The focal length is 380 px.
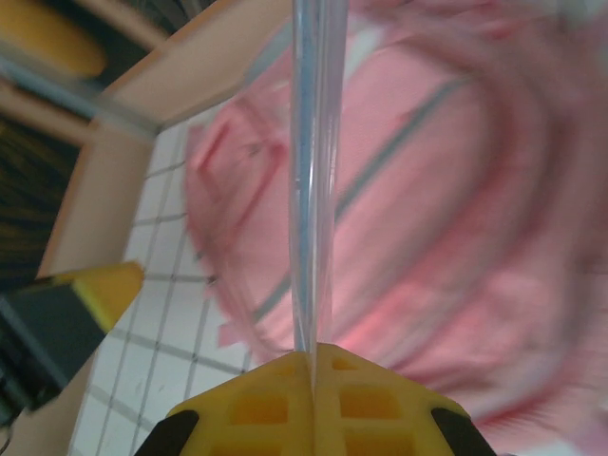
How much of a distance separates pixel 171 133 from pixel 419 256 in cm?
65.0

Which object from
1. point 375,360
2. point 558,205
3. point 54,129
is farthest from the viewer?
point 54,129

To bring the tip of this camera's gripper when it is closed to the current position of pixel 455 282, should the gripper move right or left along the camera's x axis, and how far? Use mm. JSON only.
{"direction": "right", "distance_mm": 80}

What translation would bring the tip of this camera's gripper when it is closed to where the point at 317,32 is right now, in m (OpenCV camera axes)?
(0.003, -0.102, 0.034)

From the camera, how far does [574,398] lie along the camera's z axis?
0.181 metres

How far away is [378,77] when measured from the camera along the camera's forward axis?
26.4 centimetres

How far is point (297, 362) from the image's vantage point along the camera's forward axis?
0.269 feet

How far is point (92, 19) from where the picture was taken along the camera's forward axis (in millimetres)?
550

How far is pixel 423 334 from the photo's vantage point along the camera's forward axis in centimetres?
21.3

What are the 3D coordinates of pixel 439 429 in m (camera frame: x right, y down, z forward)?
(0.021, 0.030, 0.057)

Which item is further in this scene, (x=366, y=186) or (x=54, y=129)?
(x=54, y=129)

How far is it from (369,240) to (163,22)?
489 millimetres

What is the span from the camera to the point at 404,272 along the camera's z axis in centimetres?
21.5

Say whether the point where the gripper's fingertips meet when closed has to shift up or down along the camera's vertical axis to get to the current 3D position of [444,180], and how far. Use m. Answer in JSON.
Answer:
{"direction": "up", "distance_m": 0.062}

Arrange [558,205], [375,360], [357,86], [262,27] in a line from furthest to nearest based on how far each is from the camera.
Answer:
[262,27] > [357,86] > [375,360] > [558,205]

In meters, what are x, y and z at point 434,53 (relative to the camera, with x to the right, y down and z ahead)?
(0.084, -0.115, 0.240)

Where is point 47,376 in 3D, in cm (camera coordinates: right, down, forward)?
(-13.9, 7.8, 20.1)

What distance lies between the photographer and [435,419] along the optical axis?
2.33 inches

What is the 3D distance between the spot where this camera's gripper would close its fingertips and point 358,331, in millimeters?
140

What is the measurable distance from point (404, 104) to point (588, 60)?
0.349ft

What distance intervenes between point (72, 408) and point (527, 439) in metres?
0.740

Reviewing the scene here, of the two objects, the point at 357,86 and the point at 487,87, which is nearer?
the point at 487,87

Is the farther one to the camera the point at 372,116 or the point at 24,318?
the point at 372,116

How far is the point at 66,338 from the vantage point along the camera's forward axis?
0.654 feet

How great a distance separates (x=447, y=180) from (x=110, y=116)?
0.749 m

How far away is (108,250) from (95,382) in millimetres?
251

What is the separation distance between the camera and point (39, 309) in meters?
0.194
